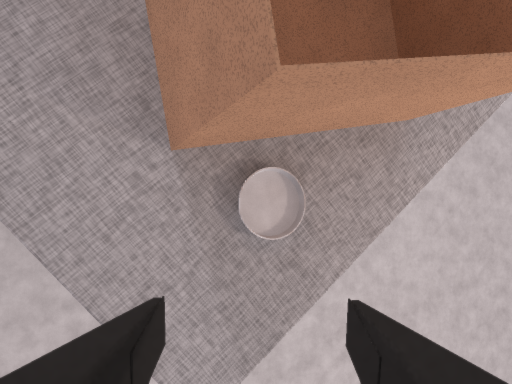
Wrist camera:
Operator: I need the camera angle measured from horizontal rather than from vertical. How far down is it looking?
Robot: 69 degrees
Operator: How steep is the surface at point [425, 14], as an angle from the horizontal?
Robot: 90 degrees
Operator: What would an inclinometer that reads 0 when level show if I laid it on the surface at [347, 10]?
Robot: 0 degrees
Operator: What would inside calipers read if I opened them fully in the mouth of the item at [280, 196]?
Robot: 2.5 inches
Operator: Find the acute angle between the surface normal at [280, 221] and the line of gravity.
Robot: 0 degrees
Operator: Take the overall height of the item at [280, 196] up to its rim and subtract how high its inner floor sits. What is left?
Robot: 0.3 inches
